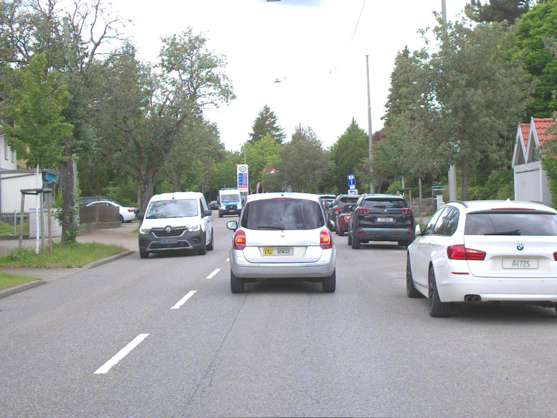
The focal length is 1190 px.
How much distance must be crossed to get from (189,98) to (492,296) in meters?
37.2

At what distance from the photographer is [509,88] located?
111 ft

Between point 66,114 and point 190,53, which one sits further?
point 190,53

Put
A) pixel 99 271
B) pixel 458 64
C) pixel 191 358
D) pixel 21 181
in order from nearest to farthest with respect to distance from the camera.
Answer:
pixel 191 358 < pixel 99 271 < pixel 458 64 < pixel 21 181

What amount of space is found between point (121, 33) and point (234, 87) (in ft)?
61.7

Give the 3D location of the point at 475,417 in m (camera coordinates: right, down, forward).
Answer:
(1.38, 1.45, 8.35)

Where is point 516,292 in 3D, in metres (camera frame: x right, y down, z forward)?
(2.78, 0.97, 13.89)

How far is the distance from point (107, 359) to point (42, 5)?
24462 mm

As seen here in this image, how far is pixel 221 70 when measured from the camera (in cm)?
5368

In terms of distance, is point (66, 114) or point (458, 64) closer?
point (66, 114)

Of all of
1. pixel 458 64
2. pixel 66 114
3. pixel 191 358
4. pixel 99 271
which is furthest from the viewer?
pixel 458 64

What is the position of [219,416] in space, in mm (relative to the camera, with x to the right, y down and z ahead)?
(-411, 1440, 8340)

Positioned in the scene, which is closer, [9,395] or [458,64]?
[9,395]

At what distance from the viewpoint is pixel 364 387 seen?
964cm

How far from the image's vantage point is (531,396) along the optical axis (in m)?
9.19

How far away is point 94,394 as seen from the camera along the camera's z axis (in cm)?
958

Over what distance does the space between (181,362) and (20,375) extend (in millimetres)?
1467

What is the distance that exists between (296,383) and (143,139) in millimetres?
41956

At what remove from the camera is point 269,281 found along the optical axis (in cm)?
1775

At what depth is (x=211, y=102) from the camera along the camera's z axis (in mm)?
52873

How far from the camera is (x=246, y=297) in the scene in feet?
59.6

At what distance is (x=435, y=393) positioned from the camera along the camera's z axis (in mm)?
9373

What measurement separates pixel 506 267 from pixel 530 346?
4.94 feet
